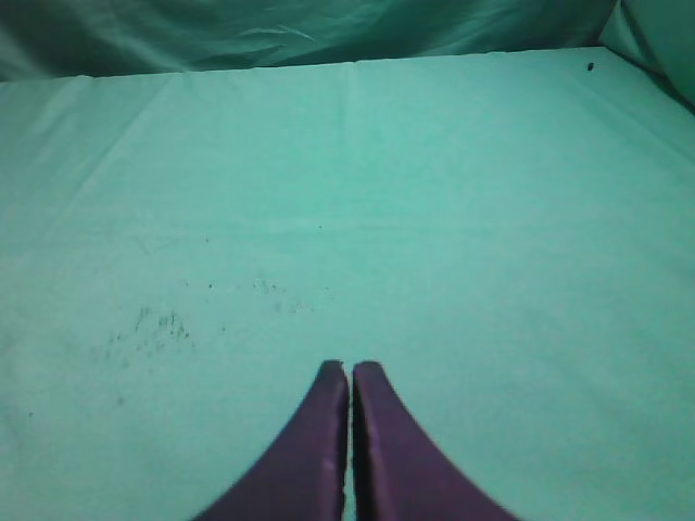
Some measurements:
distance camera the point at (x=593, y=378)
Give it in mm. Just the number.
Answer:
280
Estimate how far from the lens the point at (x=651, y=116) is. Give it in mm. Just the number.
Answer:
511
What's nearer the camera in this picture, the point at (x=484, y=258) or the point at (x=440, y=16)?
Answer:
point at (x=484, y=258)
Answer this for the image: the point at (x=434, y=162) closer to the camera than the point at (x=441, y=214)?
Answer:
No
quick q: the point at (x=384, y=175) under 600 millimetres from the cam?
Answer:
Yes
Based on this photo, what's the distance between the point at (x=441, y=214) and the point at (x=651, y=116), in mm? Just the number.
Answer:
259
